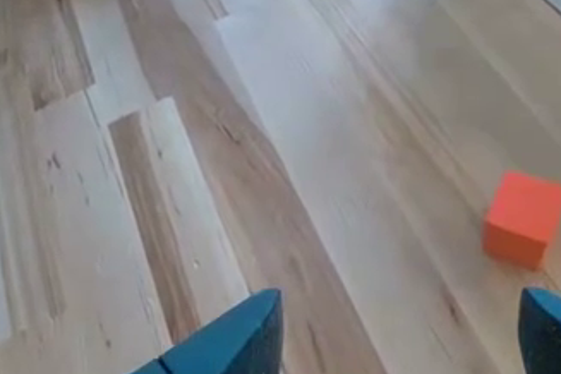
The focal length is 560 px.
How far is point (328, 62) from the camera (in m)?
0.347
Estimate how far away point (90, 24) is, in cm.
40.0
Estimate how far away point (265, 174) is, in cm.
31.3
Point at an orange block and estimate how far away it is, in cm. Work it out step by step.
Location: (532, 198)
Edge pixels: (509, 260), (536, 179)
Apparent size = √((536 − 509)² + (260 − 179)²) = 85 px
Physical size ≈ 4.0 cm
Depth = focal length × physical size / apparent size = 560 × 4.0 / 85 = 26.4 cm
